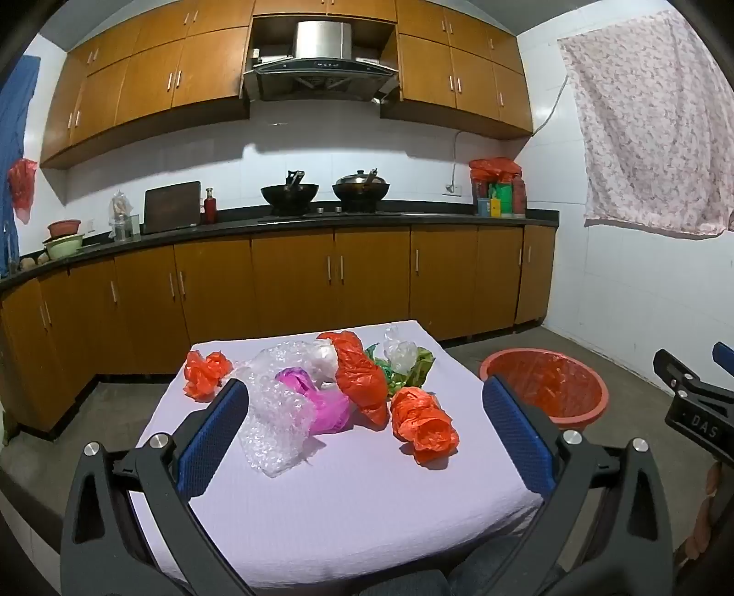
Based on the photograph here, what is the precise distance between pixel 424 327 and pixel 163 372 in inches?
56.86

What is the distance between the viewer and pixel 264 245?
1169 millimetres

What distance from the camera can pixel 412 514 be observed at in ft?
0.744

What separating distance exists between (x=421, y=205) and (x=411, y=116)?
2.100 feet

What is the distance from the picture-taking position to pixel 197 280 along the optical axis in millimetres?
1115

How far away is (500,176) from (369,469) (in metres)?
2.032

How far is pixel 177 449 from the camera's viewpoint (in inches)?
2.37

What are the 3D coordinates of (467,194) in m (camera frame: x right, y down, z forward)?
(0.766, -0.794, 1.966)

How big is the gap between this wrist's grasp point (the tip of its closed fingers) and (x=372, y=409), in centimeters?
25.7

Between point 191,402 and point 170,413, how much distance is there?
4.6cm

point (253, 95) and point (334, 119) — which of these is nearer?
point (253, 95)

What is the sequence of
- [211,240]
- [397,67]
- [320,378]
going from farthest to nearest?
[397,67], [211,240], [320,378]

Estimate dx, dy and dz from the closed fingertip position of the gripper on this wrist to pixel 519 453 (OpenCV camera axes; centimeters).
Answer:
(5.1, 1.6, -5.7)

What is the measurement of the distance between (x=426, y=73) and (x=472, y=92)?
0.344m

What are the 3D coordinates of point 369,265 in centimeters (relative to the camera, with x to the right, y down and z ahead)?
(1.2, -15.5, 132.9)

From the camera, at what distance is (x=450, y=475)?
0.275 m

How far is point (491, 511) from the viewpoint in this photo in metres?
0.217

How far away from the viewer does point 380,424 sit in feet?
1.178

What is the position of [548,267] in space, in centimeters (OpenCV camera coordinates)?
(126.7, -21.9, 167.2)

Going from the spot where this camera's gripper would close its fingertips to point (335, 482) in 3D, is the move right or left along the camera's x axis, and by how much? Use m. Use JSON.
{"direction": "left", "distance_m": 0.036}

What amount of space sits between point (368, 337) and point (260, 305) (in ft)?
2.501

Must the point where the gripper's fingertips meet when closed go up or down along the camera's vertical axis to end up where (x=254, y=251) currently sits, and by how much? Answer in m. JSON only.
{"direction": "up", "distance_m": 0.239}

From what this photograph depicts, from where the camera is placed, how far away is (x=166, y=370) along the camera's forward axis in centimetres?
117.1

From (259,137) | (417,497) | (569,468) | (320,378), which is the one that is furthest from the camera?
(259,137)

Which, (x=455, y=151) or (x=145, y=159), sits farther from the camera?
(x=455, y=151)

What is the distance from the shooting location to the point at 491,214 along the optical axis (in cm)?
181.5

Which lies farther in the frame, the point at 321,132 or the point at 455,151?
the point at 455,151
